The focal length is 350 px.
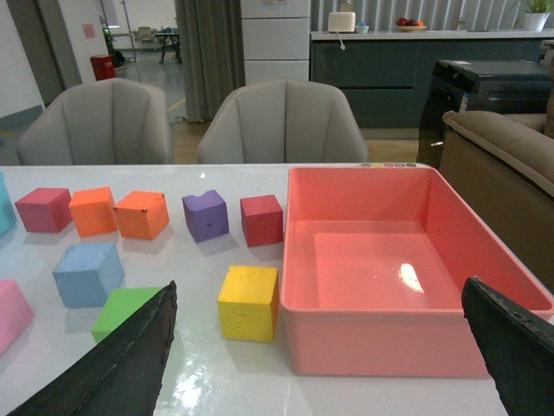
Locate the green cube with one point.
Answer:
[125, 310]

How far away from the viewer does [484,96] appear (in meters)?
1.672

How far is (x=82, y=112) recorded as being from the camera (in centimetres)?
107.1

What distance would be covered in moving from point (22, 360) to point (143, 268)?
181 mm

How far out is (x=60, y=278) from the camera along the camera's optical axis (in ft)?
1.386

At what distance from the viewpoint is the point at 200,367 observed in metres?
0.378

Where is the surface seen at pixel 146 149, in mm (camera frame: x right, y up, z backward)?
(-394, 188, -1034)

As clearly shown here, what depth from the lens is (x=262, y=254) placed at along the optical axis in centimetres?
55.1

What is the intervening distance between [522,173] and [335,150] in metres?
0.670

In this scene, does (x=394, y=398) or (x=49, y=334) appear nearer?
(x=394, y=398)

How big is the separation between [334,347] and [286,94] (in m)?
0.856

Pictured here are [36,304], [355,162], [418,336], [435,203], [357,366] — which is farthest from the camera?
[355,162]

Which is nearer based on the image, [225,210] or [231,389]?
[231,389]

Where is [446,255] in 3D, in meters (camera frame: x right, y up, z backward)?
(0.251, -0.064, -0.512)

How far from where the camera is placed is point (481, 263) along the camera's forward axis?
1.377 feet

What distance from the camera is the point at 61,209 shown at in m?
0.613

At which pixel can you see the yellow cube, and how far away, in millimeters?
(249,302), 371 millimeters

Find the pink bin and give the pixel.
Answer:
(373,178)

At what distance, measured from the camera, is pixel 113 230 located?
61.2 cm

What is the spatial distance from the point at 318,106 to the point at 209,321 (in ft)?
2.511
